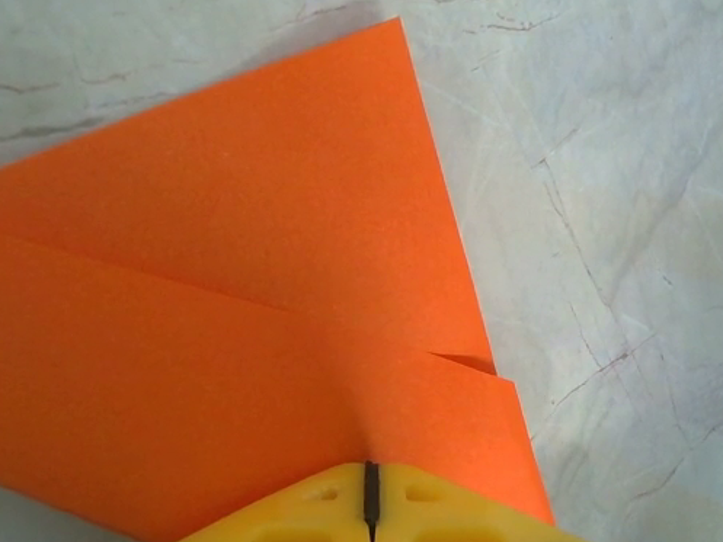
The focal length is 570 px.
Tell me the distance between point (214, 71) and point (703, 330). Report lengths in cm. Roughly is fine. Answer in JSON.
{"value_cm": 15}
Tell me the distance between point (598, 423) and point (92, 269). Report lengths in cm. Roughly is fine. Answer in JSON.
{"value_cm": 12}
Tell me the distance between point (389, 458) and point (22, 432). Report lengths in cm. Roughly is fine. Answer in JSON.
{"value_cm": 5}
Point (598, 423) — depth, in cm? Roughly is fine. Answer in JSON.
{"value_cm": 13}
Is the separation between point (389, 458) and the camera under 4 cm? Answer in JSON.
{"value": false}
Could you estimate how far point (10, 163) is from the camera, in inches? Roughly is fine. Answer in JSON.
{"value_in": 2}
